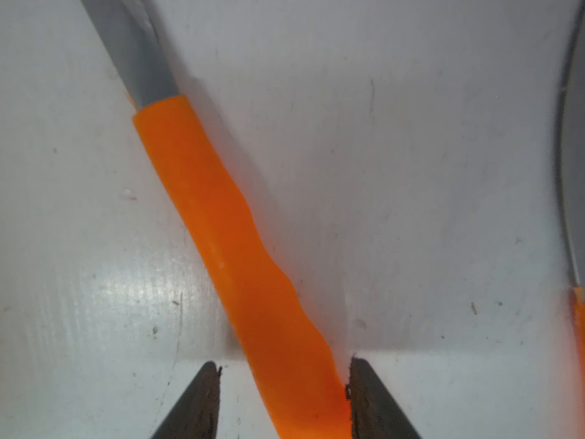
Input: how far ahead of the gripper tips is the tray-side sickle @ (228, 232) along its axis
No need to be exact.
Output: 1 centimeter
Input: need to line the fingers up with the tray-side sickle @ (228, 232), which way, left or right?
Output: left
